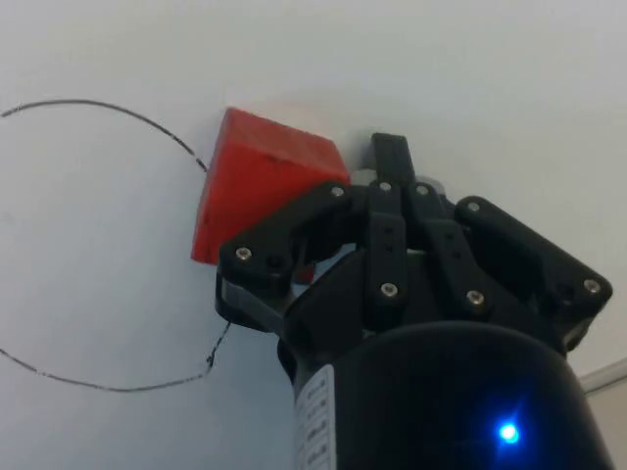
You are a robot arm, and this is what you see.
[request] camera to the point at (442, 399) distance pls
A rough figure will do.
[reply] 11 cm.
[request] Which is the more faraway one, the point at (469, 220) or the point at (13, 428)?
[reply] The point at (13, 428).
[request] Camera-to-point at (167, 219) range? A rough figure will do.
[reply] 27 cm.
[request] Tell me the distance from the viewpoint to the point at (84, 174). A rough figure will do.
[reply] 26 cm.
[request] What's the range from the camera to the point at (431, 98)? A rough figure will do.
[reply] 26 cm.
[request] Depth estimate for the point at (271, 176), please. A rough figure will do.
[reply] 22 cm.
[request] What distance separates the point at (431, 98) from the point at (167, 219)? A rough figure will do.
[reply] 13 cm.
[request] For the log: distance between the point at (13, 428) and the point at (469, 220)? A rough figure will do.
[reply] 26 cm.
